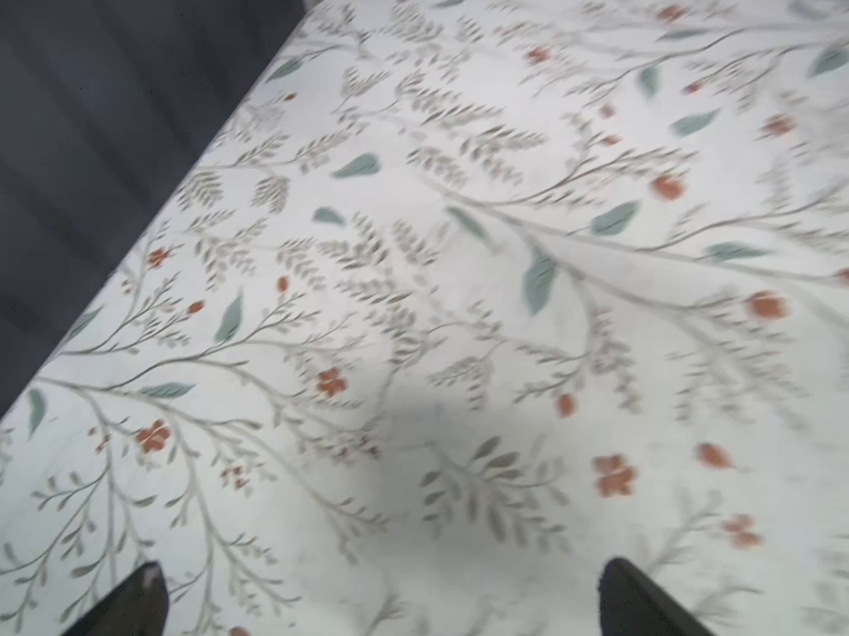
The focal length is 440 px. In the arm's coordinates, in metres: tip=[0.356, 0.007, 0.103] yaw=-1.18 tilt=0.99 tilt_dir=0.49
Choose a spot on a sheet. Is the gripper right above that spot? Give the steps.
Sheet: at (558, 293)
Spot straight below the gripper: (409, 595)
Error right in the picture ≈ 0.078 m
Error up in the picture ≈ 0.121 m
Picture right, in the arm's axes = (cos(yaw), sin(yaw)) = (cos(-1.18), sin(-1.18)) = (0.381, -0.925)
Picture up, in the arm's axes = (-sin(yaw), cos(yaw)) = (0.925, 0.381)
Move = error right × picture right + error up × picture up = 0.078 × (0.381, -0.925) + 0.121 × (0.925, 0.381) = (0.142, -0.026) m
Target = tip + move = (0.356, 0.007) + (0.142, -0.026) = (0.498, -0.019) m
Length of the move = √(0.142² + (-0.026)²) = 0.144 m
Lined up (within 0.02 m)? 0.144 ≥ 0.02, so no
